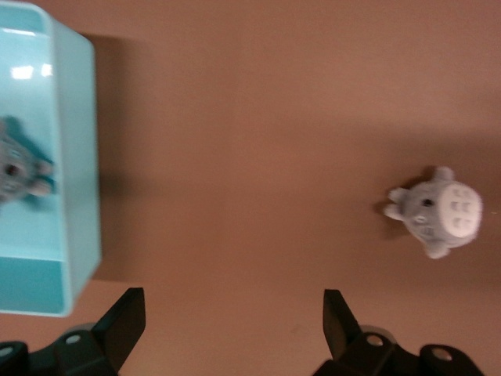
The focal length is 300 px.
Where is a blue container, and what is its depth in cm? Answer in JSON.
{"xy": [49, 233], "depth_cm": 42.2}
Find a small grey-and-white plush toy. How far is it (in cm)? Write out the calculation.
Location: (441, 209)
Edge pixels: (413, 234), (463, 183)
Size in the image = √((463 − 413)² + (234 − 183)²) = 71 px
Real size ≈ 8.7 cm
Depth = focal length × real size / size in the image = 300 × 8.7 / 71 = 36.8 cm
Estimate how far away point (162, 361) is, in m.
0.497
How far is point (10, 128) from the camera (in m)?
0.378
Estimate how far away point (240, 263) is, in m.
0.449
